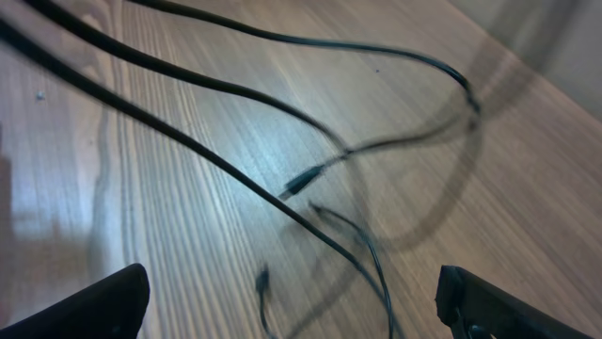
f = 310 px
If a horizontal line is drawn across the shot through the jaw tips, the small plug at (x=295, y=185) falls above it.
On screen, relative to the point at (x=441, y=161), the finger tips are lower.
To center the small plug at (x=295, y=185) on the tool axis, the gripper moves 0.4 centimetres to the left and 8.8 centimetres down.
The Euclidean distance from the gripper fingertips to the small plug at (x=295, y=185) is 24.9 centimetres.
